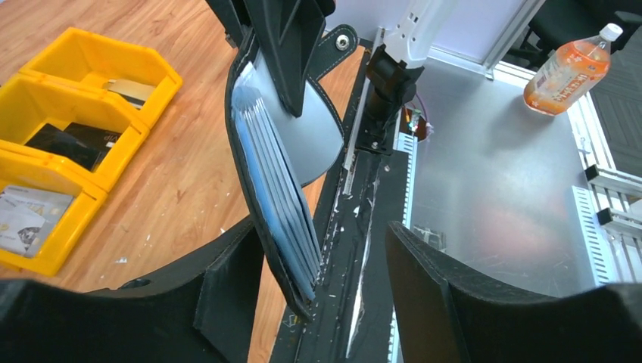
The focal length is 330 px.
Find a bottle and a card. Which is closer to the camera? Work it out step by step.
Bottle: at (576, 68), depth ≈ 66.3 cm
Card: at (129, 90), depth ≈ 56.5 cm
Compare the depths: 56.5 < 66.3
Closer: card
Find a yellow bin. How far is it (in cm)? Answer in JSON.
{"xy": [23, 219], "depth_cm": 42.0}
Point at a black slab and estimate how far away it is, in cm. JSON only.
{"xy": [71, 144], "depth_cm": 48.4}
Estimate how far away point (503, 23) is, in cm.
74.7
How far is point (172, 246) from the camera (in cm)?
45.0
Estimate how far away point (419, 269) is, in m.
0.09
